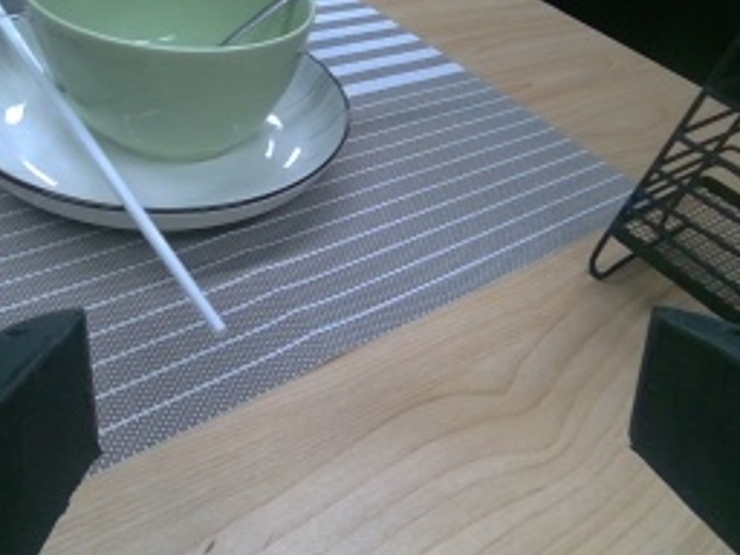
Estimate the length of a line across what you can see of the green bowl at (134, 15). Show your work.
True span ≈ 9.9 cm
Edges: (44, 56), (299, 56)
Span in pixels = 299 - 44 = 255 px
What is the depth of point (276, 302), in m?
0.248
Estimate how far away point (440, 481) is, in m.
0.204
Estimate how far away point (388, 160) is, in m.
0.328
